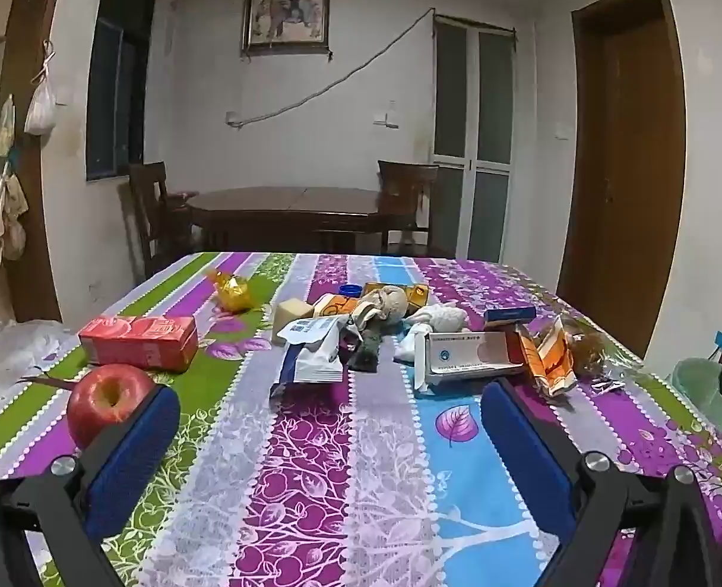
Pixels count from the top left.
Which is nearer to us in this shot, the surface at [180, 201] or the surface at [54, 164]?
the surface at [54, 164]
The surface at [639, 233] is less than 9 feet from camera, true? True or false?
true
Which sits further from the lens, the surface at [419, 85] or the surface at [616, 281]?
the surface at [419, 85]
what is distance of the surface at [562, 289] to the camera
7.0 feet
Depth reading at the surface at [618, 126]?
5.4 feet
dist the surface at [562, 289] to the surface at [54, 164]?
9.5 feet
